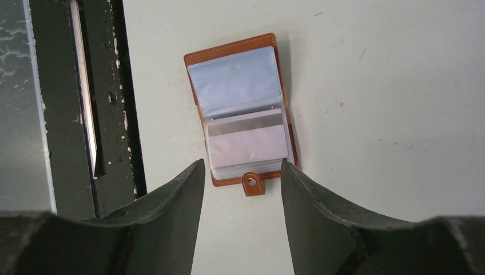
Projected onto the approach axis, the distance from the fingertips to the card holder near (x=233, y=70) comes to 14 centimeters.
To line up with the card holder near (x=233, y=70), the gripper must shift left.
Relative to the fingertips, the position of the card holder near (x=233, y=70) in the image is higher.
